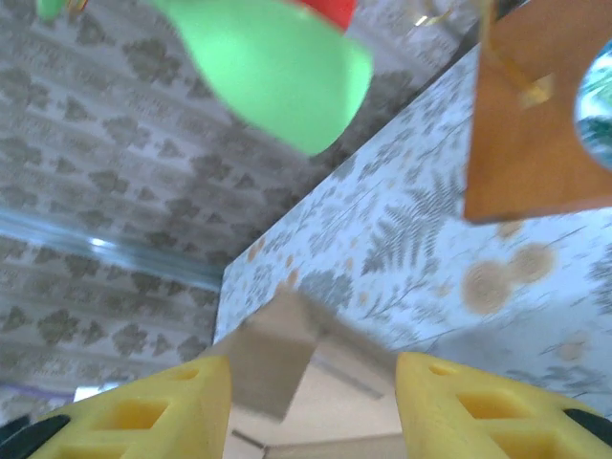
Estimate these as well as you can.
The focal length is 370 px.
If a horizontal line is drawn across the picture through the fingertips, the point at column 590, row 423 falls below it.
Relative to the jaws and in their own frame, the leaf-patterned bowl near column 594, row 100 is 177 millimeters right, 47 millimeters up and 169 millimeters forward.
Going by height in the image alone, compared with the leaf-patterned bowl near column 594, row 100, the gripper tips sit lower.
